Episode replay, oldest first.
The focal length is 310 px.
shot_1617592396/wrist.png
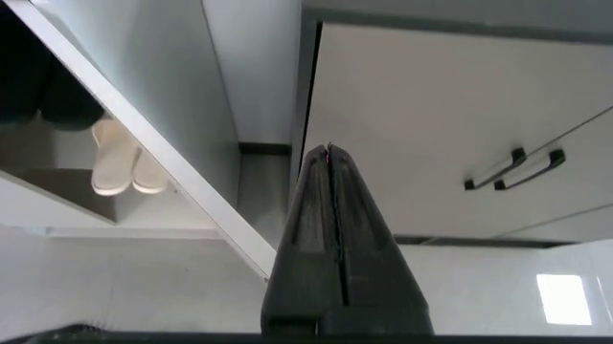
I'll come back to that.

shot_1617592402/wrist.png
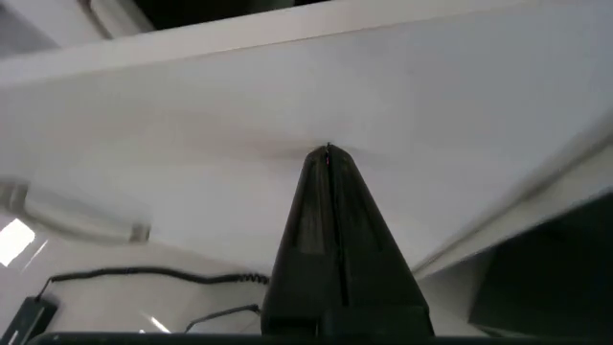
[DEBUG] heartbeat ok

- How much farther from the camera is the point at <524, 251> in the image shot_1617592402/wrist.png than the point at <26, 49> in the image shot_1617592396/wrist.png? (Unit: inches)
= 11.2
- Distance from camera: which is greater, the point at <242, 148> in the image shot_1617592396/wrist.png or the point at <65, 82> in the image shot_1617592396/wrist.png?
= point at <242, 148> in the image shot_1617592396/wrist.png
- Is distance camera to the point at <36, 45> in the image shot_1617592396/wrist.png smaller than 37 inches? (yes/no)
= yes
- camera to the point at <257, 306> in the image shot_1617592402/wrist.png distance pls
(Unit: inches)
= 35.4
